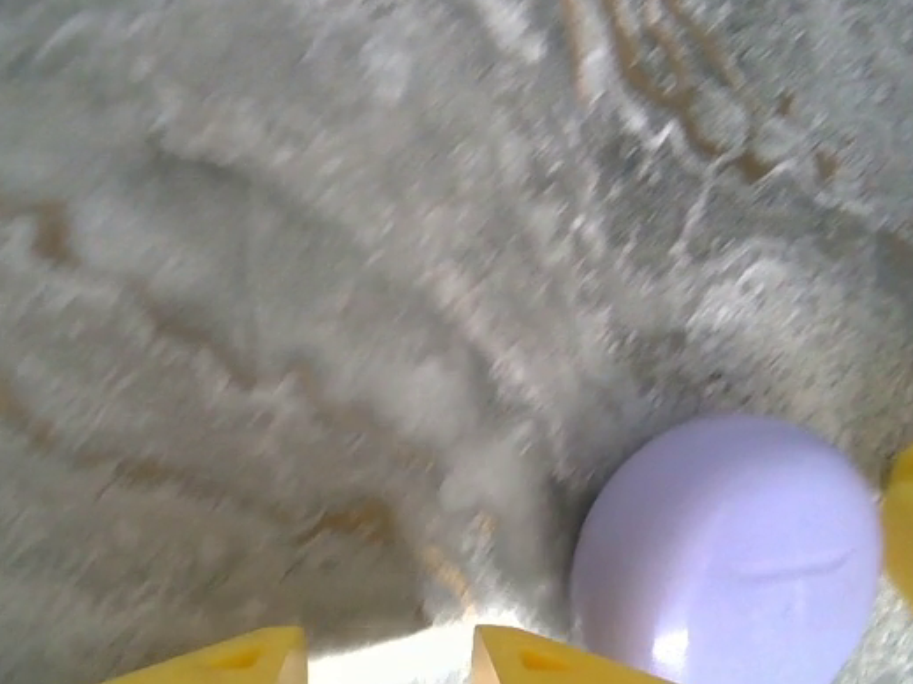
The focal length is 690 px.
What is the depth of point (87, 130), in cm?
7.4
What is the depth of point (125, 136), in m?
0.07
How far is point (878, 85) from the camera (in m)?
0.11
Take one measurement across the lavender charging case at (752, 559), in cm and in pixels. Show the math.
Real span ≈ 4.5 cm
Edges: (595, 502), (872, 603)
Apparent span = √((872 − 595)² + (603 − 502)²) = 295 px
